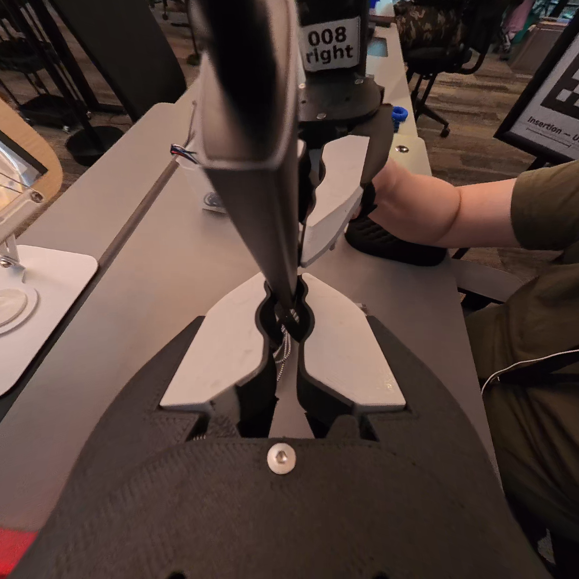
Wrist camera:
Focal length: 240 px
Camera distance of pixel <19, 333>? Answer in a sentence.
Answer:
Pixel <19, 333> has a depth from the camera of 0.331 metres.
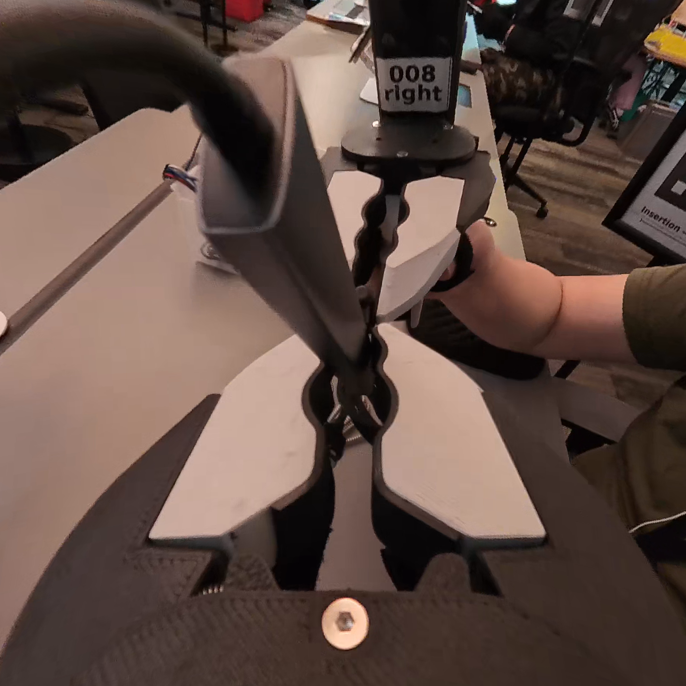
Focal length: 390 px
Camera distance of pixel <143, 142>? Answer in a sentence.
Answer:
Pixel <143, 142> has a depth from the camera of 0.693 metres.
